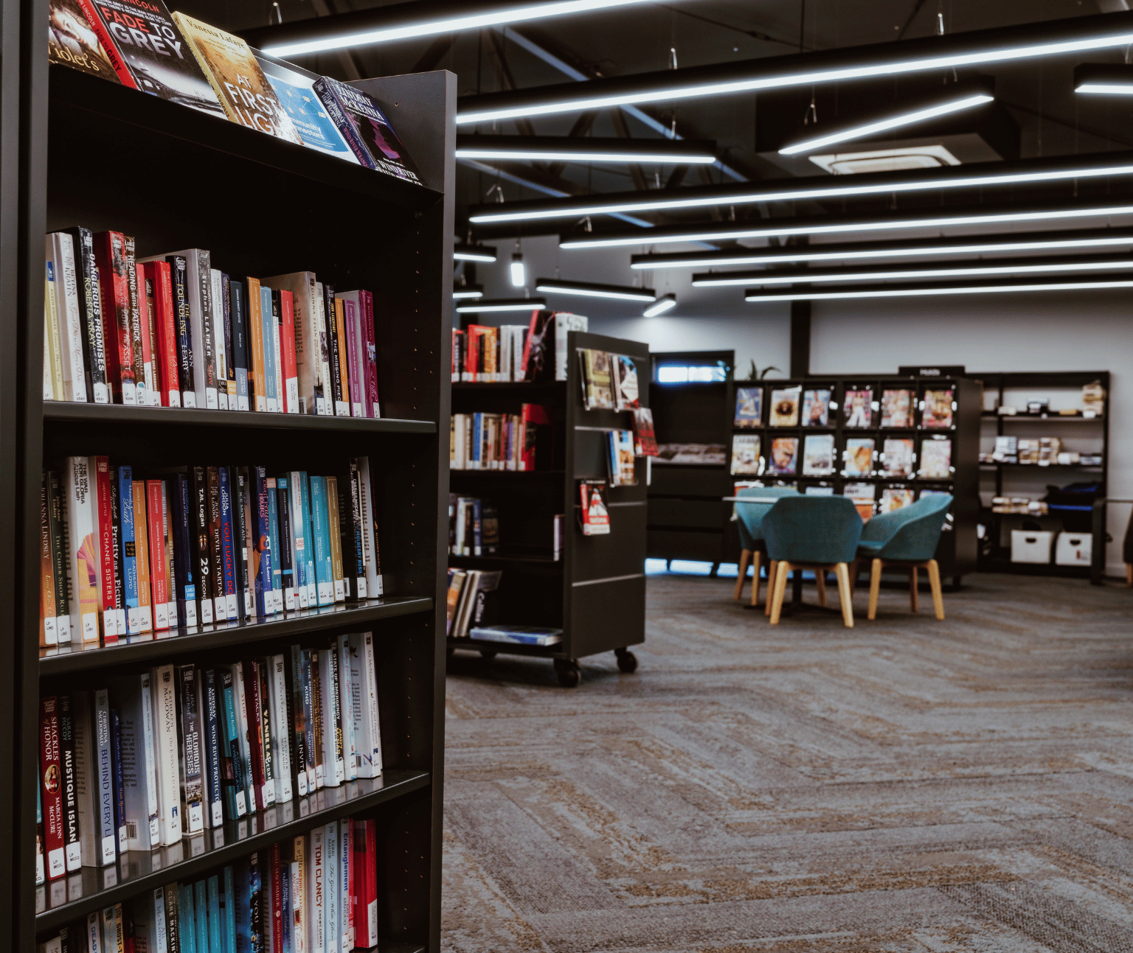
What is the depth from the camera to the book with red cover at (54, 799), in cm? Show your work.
Edges: (47, 697), (56, 879)
True span across the line of sight ~ 25.5 cm
Span in the image = sqrt((56 - 47)**2 + (879 - 697)**2) = 182 px
Focal length ~ 1040 px
Depth = focal length * true span / span in the image = 1040 * 25.5 / 182 = 145.7 cm
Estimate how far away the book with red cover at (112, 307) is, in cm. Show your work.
Edges: (107, 230), (124, 403)
True span across the line of sight ~ 24.9 cm
Span in the image = sqrt((124 - 107)**2 + (403 - 230)**2) = 174 px
Depth = focal length * true span / span in the image = 1040 * 24.9 / 174 = 148.8 cm
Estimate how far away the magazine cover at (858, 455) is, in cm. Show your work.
Edges: (858, 438), (858, 477)
True span across the line of sight ~ 35.4 cm
Span in the image = 477 - 438 = 39 px
Depth = focal length * true span / span in the image = 1040 * 35.4 / 39 = 944.0 cm
